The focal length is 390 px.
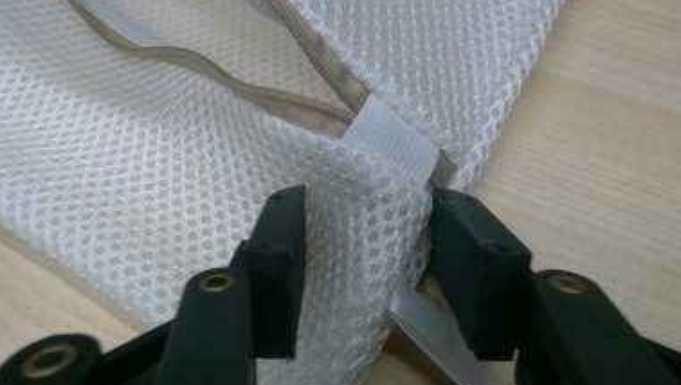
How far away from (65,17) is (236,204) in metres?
0.107

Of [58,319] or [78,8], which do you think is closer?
[58,319]

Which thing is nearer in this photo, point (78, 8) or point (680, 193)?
point (680, 193)

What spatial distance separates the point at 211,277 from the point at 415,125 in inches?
2.66

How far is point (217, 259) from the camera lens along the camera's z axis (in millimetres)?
96

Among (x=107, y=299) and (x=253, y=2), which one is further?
(x=253, y=2)

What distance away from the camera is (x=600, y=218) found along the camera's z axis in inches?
4.57

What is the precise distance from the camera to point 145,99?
12.2 centimetres

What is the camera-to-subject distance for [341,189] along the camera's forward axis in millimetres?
94

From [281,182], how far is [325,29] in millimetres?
49

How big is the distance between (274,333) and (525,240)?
7.9 cm

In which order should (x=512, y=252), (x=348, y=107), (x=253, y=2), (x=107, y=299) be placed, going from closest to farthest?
(x=512, y=252), (x=107, y=299), (x=348, y=107), (x=253, y=2)

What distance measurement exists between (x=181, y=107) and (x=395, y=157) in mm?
68

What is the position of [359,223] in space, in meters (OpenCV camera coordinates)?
(0.004, 0.007, 0.091)

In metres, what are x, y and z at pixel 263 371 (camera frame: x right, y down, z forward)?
(-0.017, 0.040, 0.087)

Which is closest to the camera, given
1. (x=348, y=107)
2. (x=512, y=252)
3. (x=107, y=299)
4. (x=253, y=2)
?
(x=512, y=252)

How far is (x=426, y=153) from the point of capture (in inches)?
4.08

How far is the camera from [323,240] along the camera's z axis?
0.093 meters

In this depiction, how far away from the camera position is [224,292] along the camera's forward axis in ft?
0.207

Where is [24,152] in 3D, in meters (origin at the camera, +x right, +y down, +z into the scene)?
(-0.090, -0.012, 0.110)

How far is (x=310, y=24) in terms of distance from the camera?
0.386 feet

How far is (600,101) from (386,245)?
0.099 meters

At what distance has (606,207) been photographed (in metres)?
0.117
